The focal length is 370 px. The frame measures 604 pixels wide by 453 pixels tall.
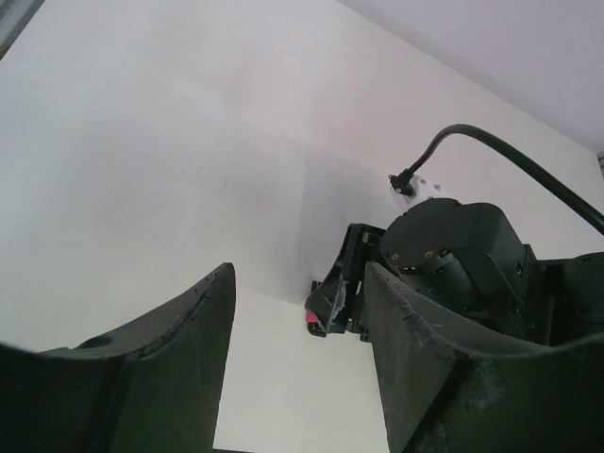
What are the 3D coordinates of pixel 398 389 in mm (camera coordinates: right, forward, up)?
(26, 100, -44)

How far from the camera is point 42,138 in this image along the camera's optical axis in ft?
1.165

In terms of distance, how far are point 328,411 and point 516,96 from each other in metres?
0.761

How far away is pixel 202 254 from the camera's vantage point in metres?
0.383

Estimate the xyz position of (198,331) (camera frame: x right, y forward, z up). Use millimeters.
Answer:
(-28, 98, -28)

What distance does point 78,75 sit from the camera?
394mm

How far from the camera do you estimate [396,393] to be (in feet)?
0.331

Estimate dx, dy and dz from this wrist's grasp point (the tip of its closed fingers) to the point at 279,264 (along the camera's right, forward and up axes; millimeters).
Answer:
(-26, 269, -24)

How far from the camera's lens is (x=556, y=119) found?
0.828m

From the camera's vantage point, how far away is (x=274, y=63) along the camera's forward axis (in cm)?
52.9

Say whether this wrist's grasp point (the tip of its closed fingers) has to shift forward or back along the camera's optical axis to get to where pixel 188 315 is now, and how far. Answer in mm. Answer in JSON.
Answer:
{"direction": "back", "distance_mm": 57}

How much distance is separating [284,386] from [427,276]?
23.3 cm

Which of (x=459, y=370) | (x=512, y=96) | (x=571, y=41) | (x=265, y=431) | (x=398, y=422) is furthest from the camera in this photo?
(x=512, y=96)

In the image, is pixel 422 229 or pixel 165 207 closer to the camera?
pixel 422 229

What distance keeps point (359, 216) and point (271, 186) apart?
127mm

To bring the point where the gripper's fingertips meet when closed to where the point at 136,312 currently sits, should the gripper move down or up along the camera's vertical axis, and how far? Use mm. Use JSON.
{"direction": "down", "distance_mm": 60}

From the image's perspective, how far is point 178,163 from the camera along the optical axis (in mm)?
408

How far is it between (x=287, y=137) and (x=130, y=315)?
0.288 m

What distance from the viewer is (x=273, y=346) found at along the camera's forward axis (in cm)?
38.2

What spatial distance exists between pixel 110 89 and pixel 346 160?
305mm

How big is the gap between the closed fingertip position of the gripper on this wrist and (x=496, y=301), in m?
0.121

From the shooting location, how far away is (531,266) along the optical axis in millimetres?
218

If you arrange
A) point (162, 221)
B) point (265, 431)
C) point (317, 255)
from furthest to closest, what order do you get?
1. point (317, 255)
2. point (162, 221)
3. point (265, 431)

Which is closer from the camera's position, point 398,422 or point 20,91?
point 398,422

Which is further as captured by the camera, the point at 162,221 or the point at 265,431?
the point at 162,221

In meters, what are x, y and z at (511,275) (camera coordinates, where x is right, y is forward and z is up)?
(0.110, 0.195, -0.025)
